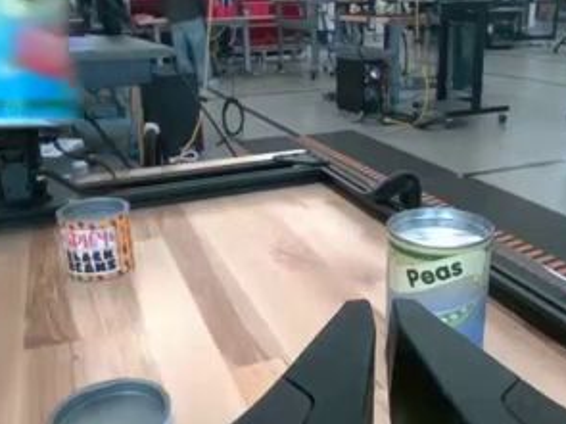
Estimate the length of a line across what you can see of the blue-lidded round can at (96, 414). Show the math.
Physical span ≈ 6.5 cm
Endpoints: (52, 414), (169, 414)
Span in pixels = 169 - 52 = 117 px
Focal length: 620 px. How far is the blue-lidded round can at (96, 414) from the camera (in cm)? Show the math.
Distance from the camera = focal length × physical span / span in pixels = 620 × 6.5 / 117 = 34.4 cm
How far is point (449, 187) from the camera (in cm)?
339.3
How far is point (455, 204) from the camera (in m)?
3.130
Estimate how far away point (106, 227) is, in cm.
55.6
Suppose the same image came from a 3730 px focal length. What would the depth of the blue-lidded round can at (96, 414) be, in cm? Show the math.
Distance from the camera = focal length × physical span / span in pixels = 3730 × 6.5 / 117 = 207.2 cm
